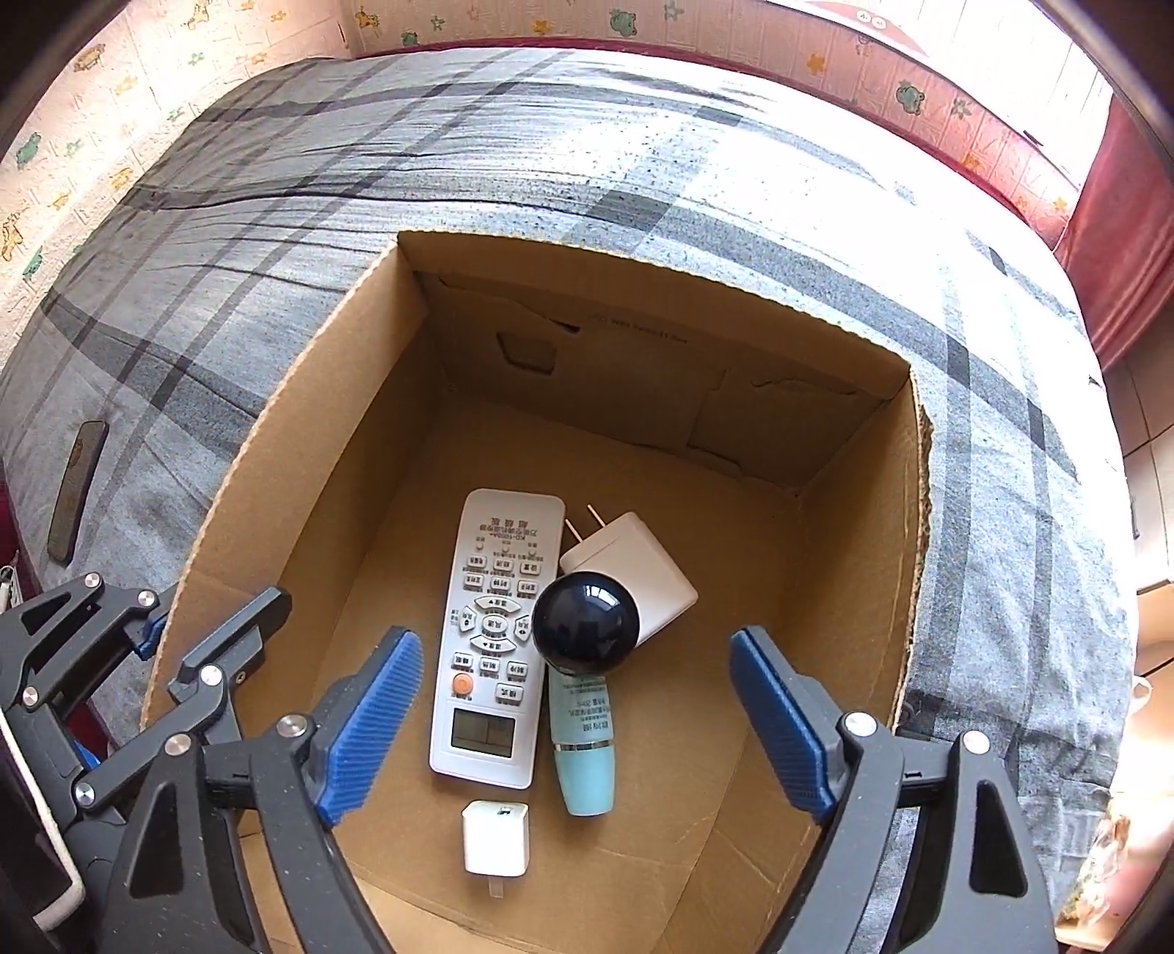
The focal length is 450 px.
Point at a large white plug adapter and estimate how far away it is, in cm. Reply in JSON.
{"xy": [637, 564], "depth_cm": 19.0}
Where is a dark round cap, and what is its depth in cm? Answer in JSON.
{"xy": [586, 624], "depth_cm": 14.4}
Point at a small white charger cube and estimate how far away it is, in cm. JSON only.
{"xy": [496, 835], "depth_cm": 14.9}
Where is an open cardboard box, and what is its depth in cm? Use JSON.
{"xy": [293, 454], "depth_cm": 13.9}
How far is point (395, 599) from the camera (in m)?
0.21
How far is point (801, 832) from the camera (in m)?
0.10
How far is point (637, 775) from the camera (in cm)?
18.1
